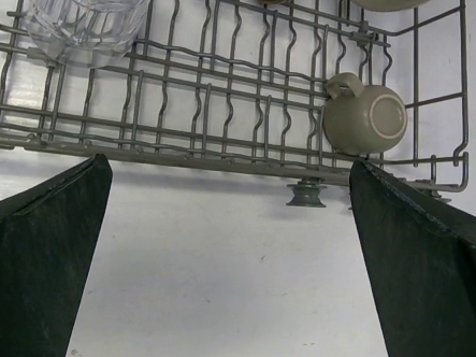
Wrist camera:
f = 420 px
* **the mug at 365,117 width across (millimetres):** 74
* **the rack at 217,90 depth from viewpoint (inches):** 14
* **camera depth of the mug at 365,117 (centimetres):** 36
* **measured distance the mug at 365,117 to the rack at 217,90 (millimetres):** 130
